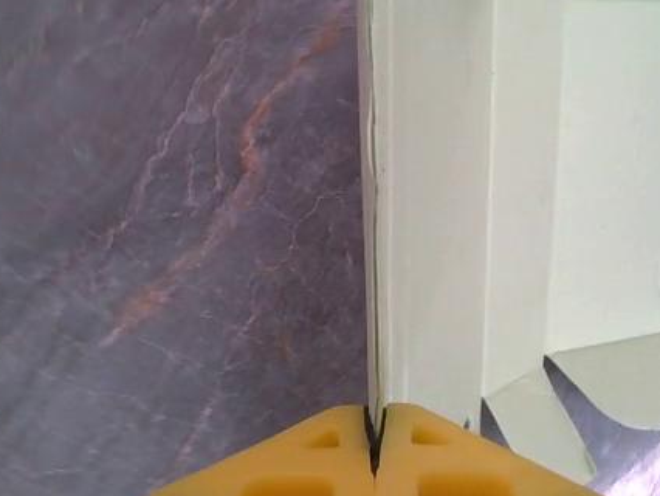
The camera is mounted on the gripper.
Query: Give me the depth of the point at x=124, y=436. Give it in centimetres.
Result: The depth is 25.0 cm.
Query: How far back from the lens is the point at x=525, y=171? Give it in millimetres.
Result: Maybe 231 mm.
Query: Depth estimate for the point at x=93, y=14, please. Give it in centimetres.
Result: Estimated at 26.4 cm.
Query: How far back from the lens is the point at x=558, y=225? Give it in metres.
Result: Roughly 0.247 m.
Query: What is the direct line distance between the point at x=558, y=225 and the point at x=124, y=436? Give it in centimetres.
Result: About 19.5 cm apart.
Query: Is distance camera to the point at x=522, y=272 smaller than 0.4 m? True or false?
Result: True.
